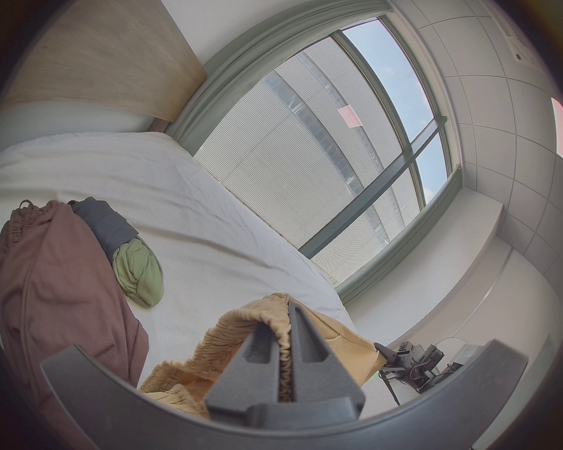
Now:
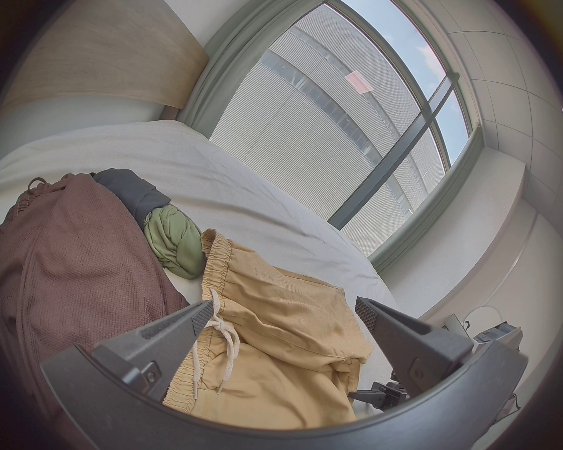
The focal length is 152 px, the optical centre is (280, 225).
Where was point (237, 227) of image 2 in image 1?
[197, 259]
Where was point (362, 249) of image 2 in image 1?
[334, 276]
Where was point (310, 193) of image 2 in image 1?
[284, 221]
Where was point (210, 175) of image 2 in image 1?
[182, 202]
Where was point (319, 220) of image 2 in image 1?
[289, 249]
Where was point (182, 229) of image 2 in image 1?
[144, 266]
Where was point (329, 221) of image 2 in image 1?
[303, 247]
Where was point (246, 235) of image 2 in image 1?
[204, 269]
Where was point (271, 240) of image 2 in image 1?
[229, 274]
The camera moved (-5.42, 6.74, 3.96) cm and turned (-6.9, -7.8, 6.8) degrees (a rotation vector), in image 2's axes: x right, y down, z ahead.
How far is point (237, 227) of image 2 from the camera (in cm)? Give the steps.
Same point in image 1: (197, 259)
Lens distortion: too large to triangulate
Estimated depth ≈ 38.9 cm
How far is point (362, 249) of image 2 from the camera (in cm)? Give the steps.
Same point in image 1: (334, 276)
Lens distortion: too large to triangulate
Estimated depth ≈ 165.0 cm
